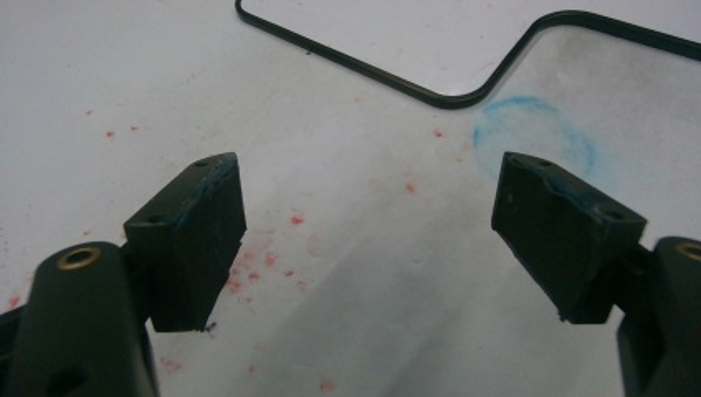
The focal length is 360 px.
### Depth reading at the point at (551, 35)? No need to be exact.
7 inches

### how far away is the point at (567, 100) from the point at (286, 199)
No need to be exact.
5 inches

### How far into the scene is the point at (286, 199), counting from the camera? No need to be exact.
6 inches

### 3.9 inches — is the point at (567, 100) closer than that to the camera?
no

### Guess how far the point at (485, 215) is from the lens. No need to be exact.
5 inches

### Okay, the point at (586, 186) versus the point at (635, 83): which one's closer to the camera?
the point at (586, 186)

